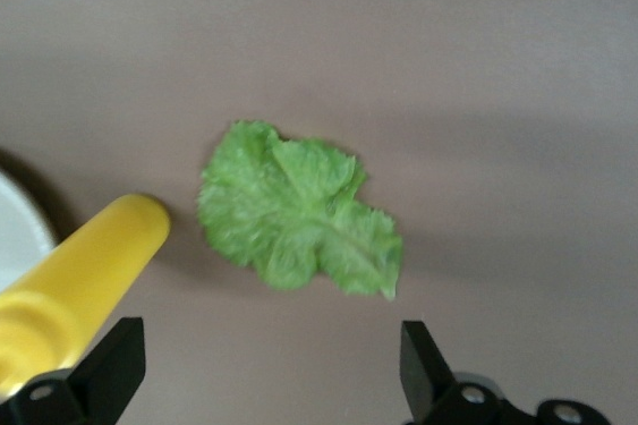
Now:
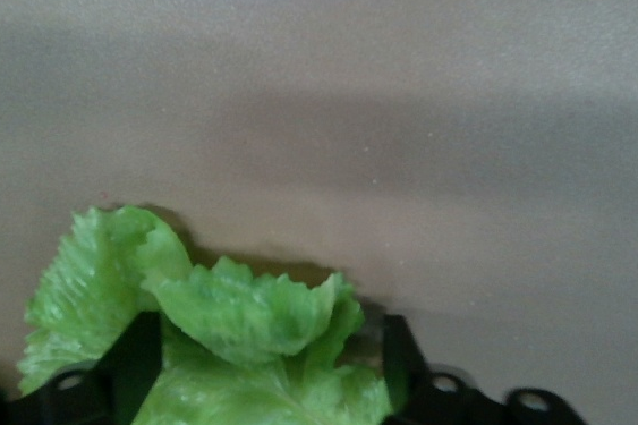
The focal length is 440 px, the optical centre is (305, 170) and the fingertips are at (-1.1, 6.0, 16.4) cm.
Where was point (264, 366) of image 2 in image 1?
[319, 202]
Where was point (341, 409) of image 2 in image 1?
[353, 228]
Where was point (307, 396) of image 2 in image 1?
[337, 218]
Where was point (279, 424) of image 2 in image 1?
[325, 230]
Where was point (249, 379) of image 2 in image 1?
[310, 209]
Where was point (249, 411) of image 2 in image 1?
[309, 227]
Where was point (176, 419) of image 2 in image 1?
[275, 229]
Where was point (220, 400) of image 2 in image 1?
[296, 220]
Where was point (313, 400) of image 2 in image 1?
[340, 221]
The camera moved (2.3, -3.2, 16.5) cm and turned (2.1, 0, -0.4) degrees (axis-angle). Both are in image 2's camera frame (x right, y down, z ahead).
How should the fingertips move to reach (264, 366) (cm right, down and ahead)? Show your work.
Same point in image 1: (319, 202)
Lens distortion: small
Without the rotation = (319, 202) rotated by (-2.1, 0, 0.4) degrees = (319, 218)
Disparity in y = 218 − 366 = -148 px
Pixels from centre = 218 − 170 = 48 px
Depth = (focal length × move down − pixels from centre × move ahead) ÷ disparity = (440 × (-3.2) − 48 × 16.5) ÷ (-148) = (-1408 − 792) ÷ (-148) = -2200 ÷ (-148) = 14.9 cm
Right of the camera = (x − centre x) × depth ÷ focal length = (264 − 305) × 14.9 ÷ 440 = -1.4 cm
Down from the camera = (y − centre y) × depth ÷ focal length = (366 − 170) × 14.9 ÷ 440 = 6.6 cm
Offset = (right, down, depth) − fingertips = (-1.4, 6.6, 14.9) − (-1.1, 6.0, 16.4) = (-0.3, 0.6, -1.5) cm
Between the fingers? yes
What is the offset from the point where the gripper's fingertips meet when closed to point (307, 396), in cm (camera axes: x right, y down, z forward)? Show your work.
Same point in image 1: (337, 218)
Lens distortion: small
Without the rotation = (337, 218) rotated by (-2.1, 0, 0.4) degrees = (337, 235)
Disparity in y = 235 − 396 = -161 px
Pixels from centre = 235 − 170 = 65 px
Depth = (focal length × move down − pixels from centre × move ahead) ÷ disparity = (440 × (-3.2) − 65 × 16.5) ÷ (-161) = (-1408 − 1072.5) ÷ (-161) = -2480.5 ÷ (-161) = 15.4 cm
Right of the camera = (x − centre x) × depth ÷ focal length = (307 − 305) × 15.4 ÷ 440 = 0.1 cm
Down from the camera = (y − centre y) × depth ÷ focal length = (396 − 170) × 15.4 ÷ 440 = 7.9 cm
Offset = (right, down, depth) − fingertips = (0.1, 7.9, 15.4) − (-1.1, 6.0, 16.4) = (1.2, 1.9, -1.0) cm
Between the fingers? no
